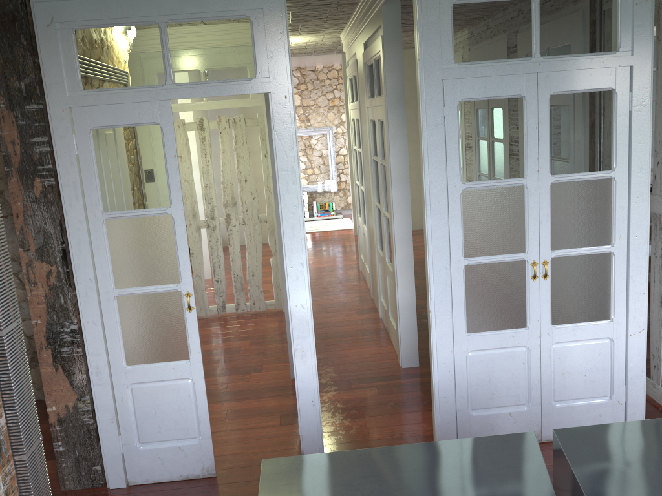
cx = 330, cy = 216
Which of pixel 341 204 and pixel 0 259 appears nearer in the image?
pixel 0 259

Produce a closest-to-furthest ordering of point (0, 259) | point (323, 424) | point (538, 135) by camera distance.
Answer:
point (0, 259)
point (538, 135)
point (323, 424)

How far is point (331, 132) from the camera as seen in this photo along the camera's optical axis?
11355mm

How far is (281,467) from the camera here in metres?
2.31

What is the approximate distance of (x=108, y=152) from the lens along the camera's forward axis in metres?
3.02

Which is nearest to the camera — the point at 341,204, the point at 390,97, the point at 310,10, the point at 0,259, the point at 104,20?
the point at 0,259

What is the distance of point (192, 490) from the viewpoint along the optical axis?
3255 millimetres

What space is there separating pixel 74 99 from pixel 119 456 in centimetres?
202

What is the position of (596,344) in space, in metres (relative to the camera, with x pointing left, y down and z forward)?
(-1.56, 0.76, 3.38)

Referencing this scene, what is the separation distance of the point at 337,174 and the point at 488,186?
8.45 metres

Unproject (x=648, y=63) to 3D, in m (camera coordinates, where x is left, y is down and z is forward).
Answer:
(-1.71, -0.82, 3.09)

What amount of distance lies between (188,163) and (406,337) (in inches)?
113

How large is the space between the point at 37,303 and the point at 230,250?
2958mm

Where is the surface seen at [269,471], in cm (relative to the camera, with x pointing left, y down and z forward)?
(24, 102, 229)

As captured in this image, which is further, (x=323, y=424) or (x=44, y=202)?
(x=323, y=424)

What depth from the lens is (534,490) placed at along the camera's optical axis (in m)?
2.06

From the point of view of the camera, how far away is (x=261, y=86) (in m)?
2.99

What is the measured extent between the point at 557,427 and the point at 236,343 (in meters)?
2.97

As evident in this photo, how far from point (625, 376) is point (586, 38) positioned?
6.51 feet

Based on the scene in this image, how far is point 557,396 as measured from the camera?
3.42 metres

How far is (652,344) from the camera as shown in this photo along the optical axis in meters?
3.77

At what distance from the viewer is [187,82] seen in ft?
9.80

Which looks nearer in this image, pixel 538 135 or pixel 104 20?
pixel 104 20
